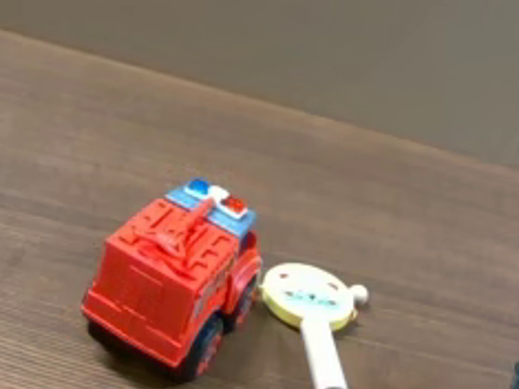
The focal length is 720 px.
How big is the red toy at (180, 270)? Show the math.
Real size ≈ 8.3 cm
Edge pixels: (137, 347), (225, 191)
Size in the image = √((225 − 137)² + (347 − 191)²) = 179 px
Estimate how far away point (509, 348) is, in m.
0.408
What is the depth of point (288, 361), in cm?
35.9
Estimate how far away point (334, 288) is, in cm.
40.2
